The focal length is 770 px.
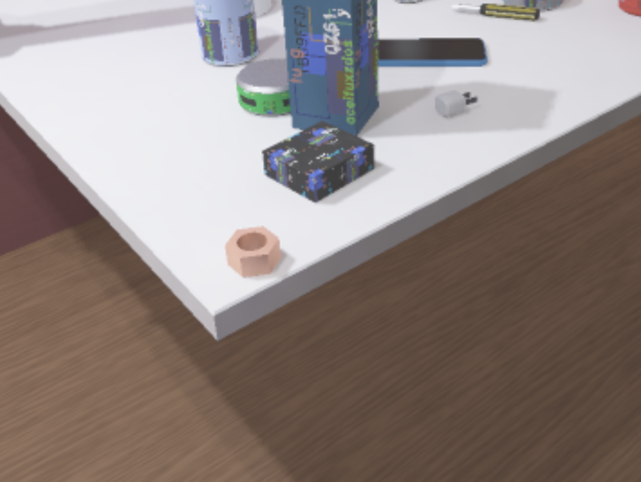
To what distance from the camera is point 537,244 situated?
5.481 feet

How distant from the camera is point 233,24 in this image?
0.910 meters

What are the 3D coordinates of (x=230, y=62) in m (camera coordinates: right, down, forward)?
(-0.113, -0.224, 0.938)

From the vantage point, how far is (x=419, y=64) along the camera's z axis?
912 mm

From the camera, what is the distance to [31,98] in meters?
0.903

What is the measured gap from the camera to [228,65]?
0.943m

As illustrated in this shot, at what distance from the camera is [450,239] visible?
66.96 inches

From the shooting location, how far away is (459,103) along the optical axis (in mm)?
802

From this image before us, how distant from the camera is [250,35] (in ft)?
3.061

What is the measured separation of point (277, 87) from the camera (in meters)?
0.813
